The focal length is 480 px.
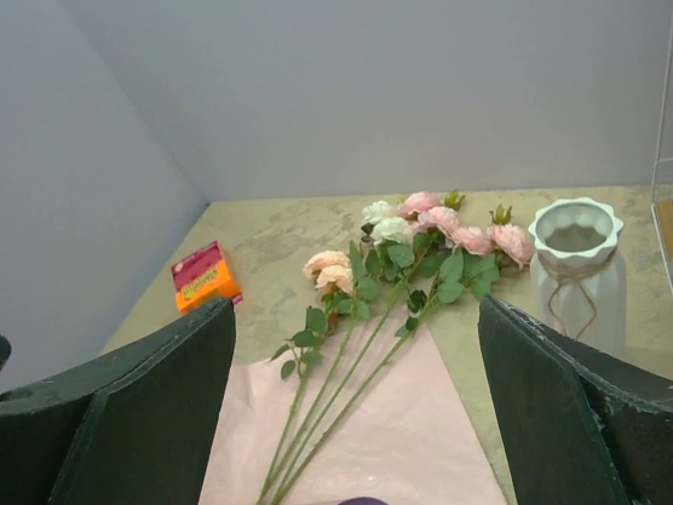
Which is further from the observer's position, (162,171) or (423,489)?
(162,171)

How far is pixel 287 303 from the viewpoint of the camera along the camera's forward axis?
0.802 metres

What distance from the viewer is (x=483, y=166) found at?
76.6 cm

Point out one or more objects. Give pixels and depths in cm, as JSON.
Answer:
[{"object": "flowers", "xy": [410, 252], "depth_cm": 70.0}]

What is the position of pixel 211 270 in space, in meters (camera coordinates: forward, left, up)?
(0.873, 0.226, -0.033)

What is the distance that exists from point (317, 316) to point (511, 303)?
0.269 metres

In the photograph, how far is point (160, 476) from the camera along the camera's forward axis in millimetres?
95

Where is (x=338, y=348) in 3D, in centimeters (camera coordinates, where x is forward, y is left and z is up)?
(69.2, -0.3, -13.8)

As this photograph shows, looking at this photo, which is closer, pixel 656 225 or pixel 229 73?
pixel 656 225

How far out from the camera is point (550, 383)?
0.297ft

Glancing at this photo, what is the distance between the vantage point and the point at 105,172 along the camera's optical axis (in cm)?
93.8

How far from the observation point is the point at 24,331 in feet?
2.682

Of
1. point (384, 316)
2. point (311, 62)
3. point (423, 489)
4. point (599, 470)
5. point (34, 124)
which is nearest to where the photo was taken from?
point (599, 470)

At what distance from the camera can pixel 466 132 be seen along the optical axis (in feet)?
2.404

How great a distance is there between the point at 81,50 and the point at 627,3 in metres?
0.890

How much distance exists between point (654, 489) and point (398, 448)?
53.7 centimetres

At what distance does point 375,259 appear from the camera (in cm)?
72.4

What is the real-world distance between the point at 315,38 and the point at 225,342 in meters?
0.669
